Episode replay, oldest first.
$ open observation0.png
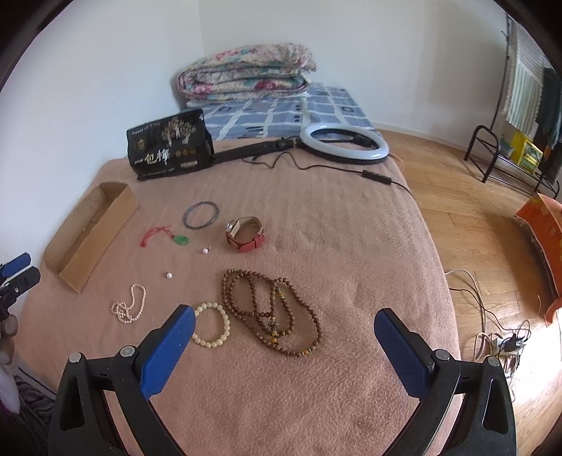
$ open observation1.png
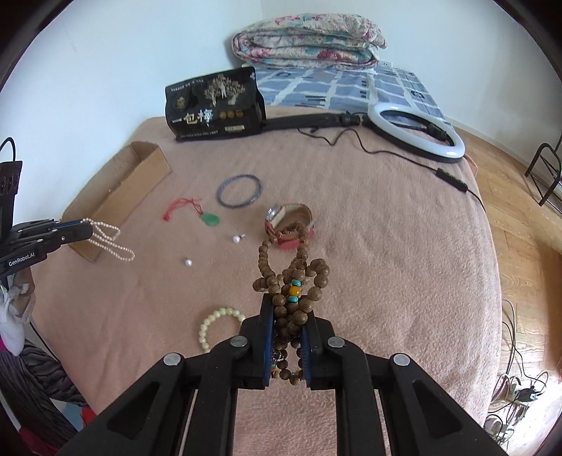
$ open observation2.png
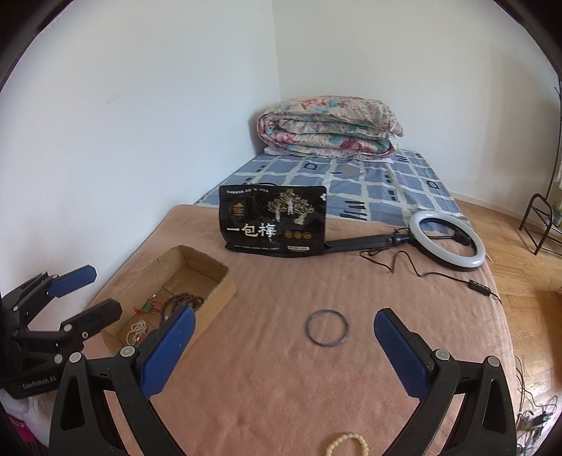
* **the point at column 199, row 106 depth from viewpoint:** 0.665 m
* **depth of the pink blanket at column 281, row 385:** 0.265 m
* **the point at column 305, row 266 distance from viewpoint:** 0.455 m
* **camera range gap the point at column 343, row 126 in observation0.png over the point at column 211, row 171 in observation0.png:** 0.126 m
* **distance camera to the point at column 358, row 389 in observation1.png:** 0.053 m
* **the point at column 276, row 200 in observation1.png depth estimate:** 0.304 m
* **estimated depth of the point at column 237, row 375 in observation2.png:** 0.279 m
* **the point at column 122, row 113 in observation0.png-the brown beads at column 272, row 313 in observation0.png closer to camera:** The brown beads at column 272, row 313 in observation0.png
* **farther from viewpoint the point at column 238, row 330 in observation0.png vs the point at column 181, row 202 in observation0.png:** The point at column 181, row 202 in observation0.png
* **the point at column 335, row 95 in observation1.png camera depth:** 0.555 m
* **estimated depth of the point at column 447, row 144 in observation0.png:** 1.359 m
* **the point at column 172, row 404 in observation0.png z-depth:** 0.185 m
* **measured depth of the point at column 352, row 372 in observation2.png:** 0.270 m
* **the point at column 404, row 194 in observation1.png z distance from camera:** 0.288 m
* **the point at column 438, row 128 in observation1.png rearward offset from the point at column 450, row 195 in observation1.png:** 0.118 m
